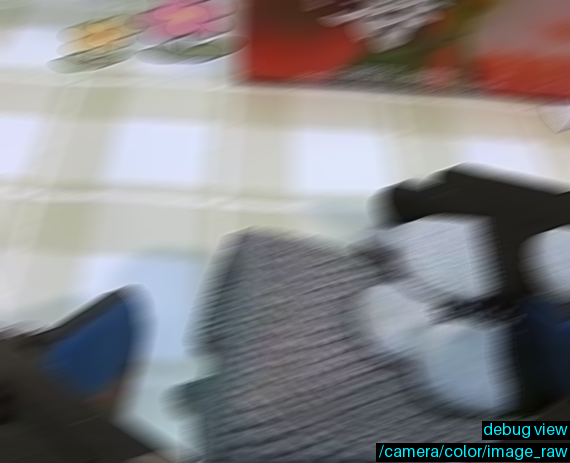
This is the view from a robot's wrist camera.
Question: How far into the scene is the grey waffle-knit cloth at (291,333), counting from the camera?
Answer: The camera is separated from the grey waffle-knit cloth at (291,333) by 0.134 meters.

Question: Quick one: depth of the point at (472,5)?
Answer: The scene depth at the point at (472,5) is 0.203 meters.

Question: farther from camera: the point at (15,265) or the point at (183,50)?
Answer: Comparing how far the point at (15,265) and the point at (183,50) are from the camera, the farther is the point at (183,50).

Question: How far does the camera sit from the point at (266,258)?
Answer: In camera coordinates, the point at (266,258) has a depth of 0.145 meters.

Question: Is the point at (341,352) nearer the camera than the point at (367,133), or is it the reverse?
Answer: Of the point at (341,352) and the point at (367,133), the shallower in depth is the point at (341,352).

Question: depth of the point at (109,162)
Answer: The range from the camera to the point at (109,162) is 0.201 meters.

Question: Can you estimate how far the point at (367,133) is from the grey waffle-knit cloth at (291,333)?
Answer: In the real scene, the grey waffle-knit cloth at (291,333) and the point at (367,133) are separated by 0.111 meters, point to point.

